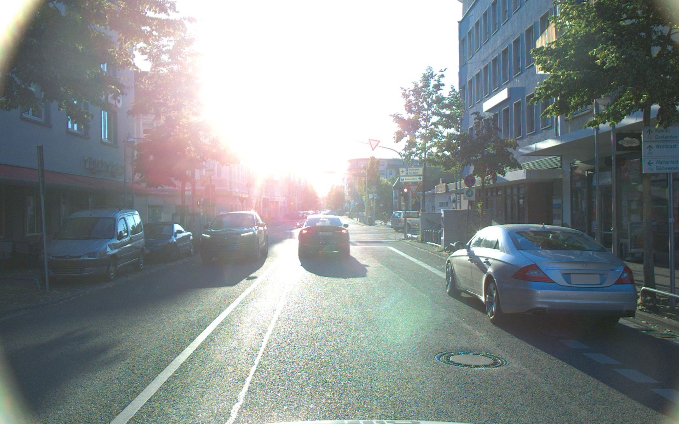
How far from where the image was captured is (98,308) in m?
9.82

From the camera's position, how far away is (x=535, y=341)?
23.6 feet

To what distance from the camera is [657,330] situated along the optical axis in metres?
8.17

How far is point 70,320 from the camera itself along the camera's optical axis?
8.75 metres

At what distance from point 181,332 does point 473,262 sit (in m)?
4.85

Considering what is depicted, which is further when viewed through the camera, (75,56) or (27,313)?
(75,56)

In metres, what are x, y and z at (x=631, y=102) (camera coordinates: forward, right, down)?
(9.63, 4.83, -1.71)

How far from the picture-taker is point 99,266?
13.5m

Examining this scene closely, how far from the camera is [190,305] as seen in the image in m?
9.69

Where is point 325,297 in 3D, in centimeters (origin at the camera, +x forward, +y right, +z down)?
(1044, -35, 155)

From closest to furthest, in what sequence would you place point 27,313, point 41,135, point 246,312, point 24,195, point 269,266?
point 246,312 < point 27,313 < point 269,266 < point 24,195 < point 41,135

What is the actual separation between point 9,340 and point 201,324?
2349 millimetres

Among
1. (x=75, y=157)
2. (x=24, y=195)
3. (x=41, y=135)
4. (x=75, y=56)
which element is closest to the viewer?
(x=75, y=56)

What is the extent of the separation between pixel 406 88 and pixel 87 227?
2080 centimetres

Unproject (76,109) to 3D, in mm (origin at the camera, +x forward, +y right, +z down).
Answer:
(10715, -5036, -1784)

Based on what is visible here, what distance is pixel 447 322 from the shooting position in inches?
327

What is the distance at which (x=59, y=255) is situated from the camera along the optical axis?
13407mm

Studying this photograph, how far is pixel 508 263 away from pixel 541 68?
5.57 metres

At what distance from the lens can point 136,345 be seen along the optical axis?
6708mm

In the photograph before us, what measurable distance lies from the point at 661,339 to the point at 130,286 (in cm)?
1071

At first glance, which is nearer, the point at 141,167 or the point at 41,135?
the point at 41,135

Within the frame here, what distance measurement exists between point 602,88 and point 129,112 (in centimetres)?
2076

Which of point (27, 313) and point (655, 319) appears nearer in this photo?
point (655, 319)
